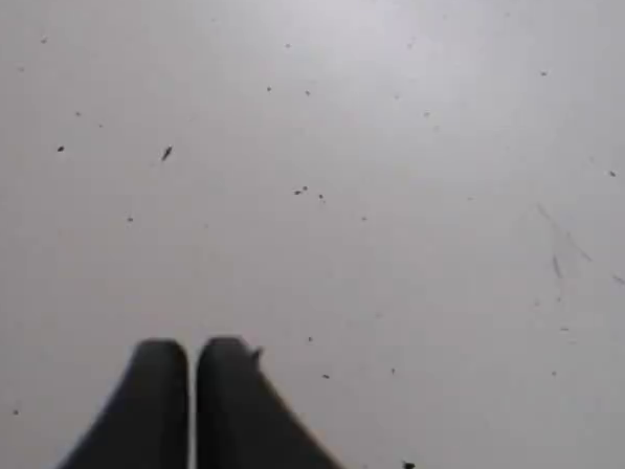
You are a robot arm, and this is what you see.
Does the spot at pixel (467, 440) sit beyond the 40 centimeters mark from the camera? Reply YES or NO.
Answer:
NO
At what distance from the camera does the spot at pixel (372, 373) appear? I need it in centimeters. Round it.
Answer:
26 centimeters
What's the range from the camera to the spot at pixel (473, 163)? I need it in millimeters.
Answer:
278 millimeters
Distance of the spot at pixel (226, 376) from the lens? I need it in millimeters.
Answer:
105 millimeters
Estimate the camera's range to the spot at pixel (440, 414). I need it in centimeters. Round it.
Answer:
26 centimeters
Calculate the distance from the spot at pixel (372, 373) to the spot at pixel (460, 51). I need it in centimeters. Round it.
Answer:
10 centimeters
